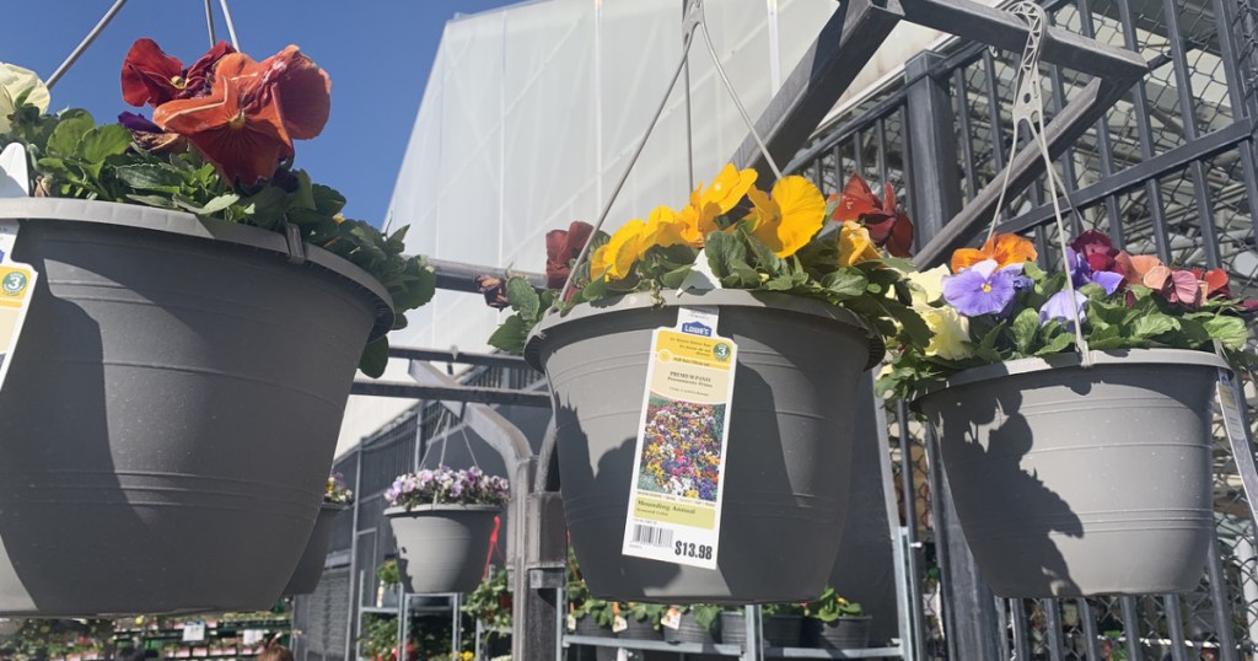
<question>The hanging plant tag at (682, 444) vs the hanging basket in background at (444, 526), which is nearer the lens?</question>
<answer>The hanging plant tag</answer>
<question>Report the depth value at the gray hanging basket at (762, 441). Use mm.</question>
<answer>Approximately 861 millimeters</answer>
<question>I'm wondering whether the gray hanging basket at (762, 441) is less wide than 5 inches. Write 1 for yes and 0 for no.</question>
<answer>0</answer>
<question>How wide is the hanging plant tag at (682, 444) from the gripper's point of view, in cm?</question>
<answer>Approximately 6.2 centimeters</answer>
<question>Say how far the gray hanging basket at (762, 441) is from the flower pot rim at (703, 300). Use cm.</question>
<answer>Approximately 11.3 centimeters</answer>
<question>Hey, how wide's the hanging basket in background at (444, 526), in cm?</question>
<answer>Approximately 29.3 centimeters</answer>
